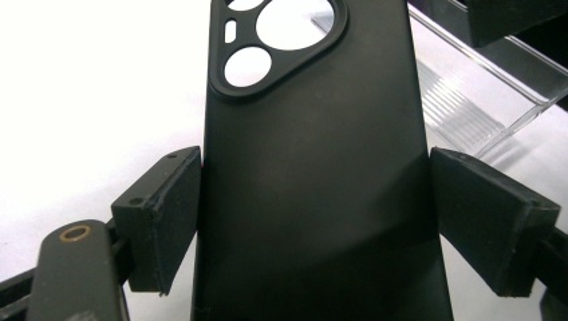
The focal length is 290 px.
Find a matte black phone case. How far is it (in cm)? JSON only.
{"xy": [318, 241], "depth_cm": 8.8}
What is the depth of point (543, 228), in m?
0.062
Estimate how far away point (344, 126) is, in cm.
9.6
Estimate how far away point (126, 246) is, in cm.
6.5
